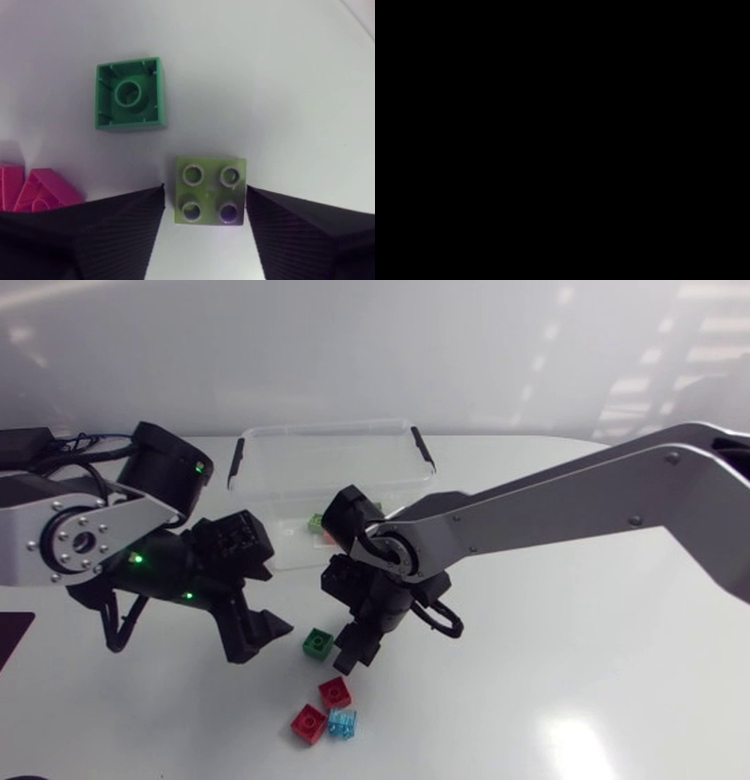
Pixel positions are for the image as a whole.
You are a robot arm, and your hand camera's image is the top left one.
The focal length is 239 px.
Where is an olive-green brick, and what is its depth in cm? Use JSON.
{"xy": [210, 190], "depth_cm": 10.2}
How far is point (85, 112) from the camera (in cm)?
12.3
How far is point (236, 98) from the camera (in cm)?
12.7
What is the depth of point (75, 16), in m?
0.130
